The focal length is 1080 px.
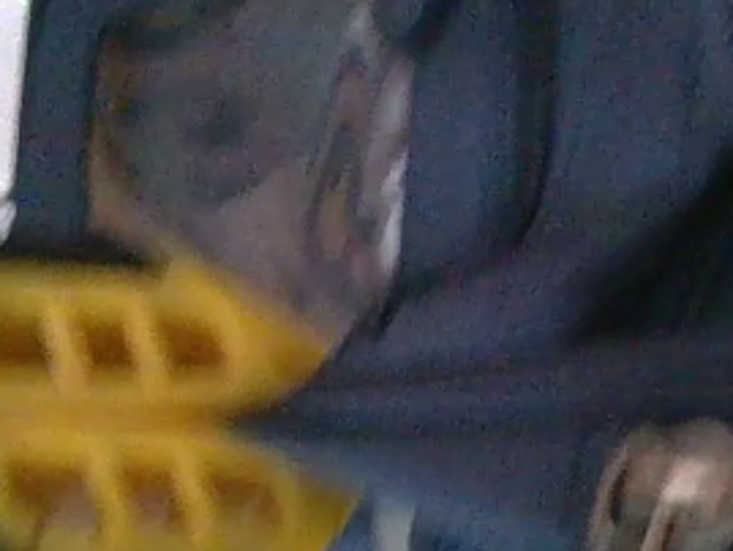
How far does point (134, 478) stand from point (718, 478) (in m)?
0.073

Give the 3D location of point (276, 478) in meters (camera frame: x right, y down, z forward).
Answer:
(-0.012, 0.027, 0.144)

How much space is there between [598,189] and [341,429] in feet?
0.156

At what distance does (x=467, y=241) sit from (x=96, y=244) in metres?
0.054

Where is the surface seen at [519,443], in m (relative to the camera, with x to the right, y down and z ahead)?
(0.017, 0.018, 0.116)

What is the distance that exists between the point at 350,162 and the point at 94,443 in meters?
0.083

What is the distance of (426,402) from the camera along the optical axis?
0.416ft

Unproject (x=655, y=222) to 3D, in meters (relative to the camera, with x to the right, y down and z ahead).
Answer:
(0.035, -0.006, 0.127)

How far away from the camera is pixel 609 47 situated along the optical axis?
15.5 centimetres

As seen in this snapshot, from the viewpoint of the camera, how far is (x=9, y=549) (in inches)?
4.85

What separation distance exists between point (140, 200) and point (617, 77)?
121 mm

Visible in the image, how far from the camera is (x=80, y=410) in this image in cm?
13.5

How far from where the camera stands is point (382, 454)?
0.128 m

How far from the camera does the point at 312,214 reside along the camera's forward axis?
0.674 ft

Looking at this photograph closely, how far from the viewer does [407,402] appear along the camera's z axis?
129 millimetres

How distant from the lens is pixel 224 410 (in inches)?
5.74

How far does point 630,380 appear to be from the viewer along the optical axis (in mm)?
109
